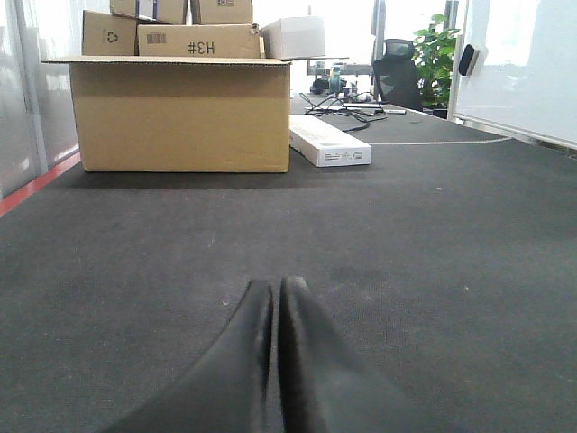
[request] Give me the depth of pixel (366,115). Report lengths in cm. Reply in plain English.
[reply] The distance between the lens and pixel (366,115) is 197.8 centimetres.
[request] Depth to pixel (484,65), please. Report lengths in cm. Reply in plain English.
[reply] In this image, the depth of pixel (484,65) is roughly 163.8 centimetres.
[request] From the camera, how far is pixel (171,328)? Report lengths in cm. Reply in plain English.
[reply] The estimated depth of pixel (171,328) from the camera is 43.8 centimetres.
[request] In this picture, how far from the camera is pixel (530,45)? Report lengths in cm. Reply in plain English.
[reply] In this image, the depth of pixel (530,45) is roughly 139.3 centimetres.
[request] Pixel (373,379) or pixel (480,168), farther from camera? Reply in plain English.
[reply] Of pixel (373,379) and pixel (480,168), the more distant from the viewpoint is pixel (480,168).
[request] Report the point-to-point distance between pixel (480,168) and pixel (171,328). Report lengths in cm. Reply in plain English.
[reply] The straight-line distance between pixel (480,168) and pixel (171,328) is 88.4 centimetres.
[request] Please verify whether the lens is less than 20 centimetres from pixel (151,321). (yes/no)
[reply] no
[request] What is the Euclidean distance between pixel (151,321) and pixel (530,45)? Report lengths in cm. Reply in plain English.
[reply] The distance separating pixel (151,321) and pixel (530,45) is roughly 143.3 centimetres.
